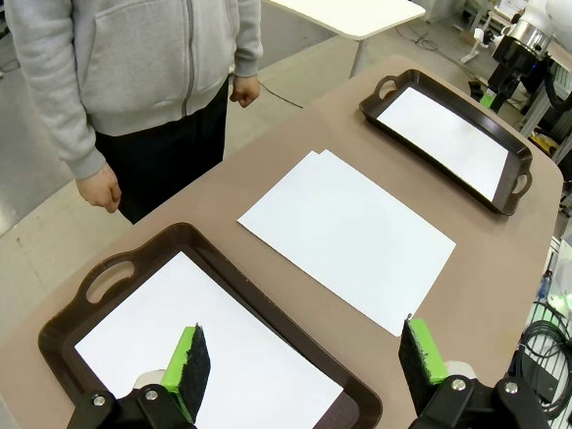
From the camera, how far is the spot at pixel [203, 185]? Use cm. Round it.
58 centimeters
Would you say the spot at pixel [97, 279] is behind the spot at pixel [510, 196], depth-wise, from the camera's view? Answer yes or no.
No
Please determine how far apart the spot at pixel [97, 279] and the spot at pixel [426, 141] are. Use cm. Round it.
67 centimeters
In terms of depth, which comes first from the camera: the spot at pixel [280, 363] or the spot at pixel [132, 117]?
The spot at pixel [280, 363]
